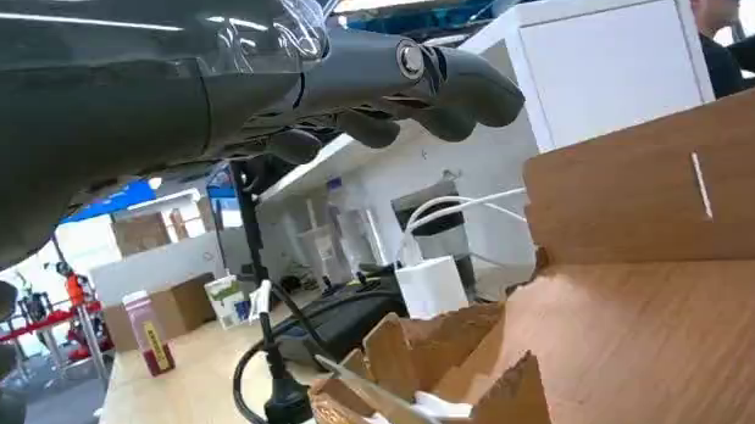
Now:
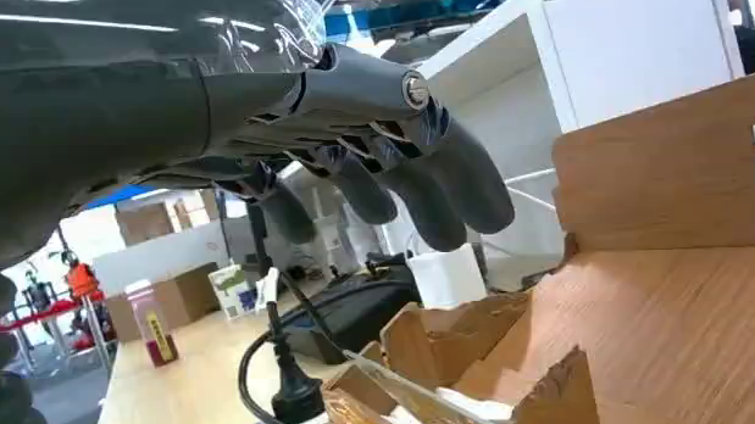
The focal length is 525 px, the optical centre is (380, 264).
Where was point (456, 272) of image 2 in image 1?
[439, 283]
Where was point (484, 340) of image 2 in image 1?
[461, 347]
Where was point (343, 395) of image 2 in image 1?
[327, 398]
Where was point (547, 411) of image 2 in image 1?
[500, 409]
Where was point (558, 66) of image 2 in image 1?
[534, 88]
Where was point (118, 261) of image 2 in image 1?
[115, 272]
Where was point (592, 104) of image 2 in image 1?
[567, 124]
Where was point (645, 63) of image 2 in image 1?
[619, 85]
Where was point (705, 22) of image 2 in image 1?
[676, 45]
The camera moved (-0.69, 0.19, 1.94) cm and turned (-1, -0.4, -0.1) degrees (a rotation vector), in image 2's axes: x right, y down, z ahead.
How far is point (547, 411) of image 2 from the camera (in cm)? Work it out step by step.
In image 1: (500, 409)
Lens distortion: small
With the camera's turn undone = (500, 409) rotated by (1, 0.4, 0.1) degrees = (503, 400)
Parallax in x = 503 − 547 = -44 px
Pixels from centre = 503 − 380 = 123 px
Depth = (focal length × move right − pixels from centre × move ahead) ÷ parallax = (525 × (-0.69) − 123 × 1.94) ÷ (-44) = (-362.25 − 238.62) ÷ (-44) = -600.87 ÷ (-44) = 13.7 cm
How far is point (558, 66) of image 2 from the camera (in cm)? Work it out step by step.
In image 1: (534, 88)
Lens distortion: small
With the camera's turn undone = (534, 88) rotated by (1, 0.4, 0.1) degrees = (539, 78)
Parallax in x = 539 − 558 = -19 px
Pixels from centre = 539 − 380 = 159 px
Depth = (focal length × move right − pixels from centre × move ahead) ÷ parallax = (525 × (-0.69) − 159 × 1.94) ÷ (-19) = (-362.25 − 308.46) ÷ (-19) = -670.71 ÷ (-19) = 35.3 cm
